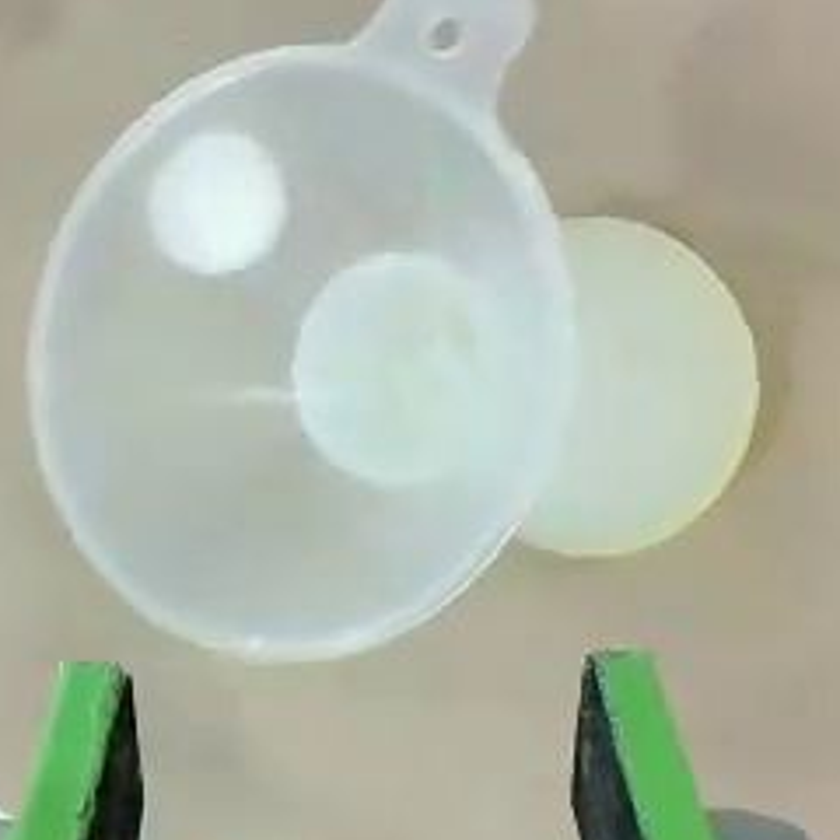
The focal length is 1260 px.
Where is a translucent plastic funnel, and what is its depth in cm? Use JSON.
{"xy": [306, 330], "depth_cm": 25.7}
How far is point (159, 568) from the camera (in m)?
0.21
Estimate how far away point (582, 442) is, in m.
0.39
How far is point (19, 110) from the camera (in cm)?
50.5
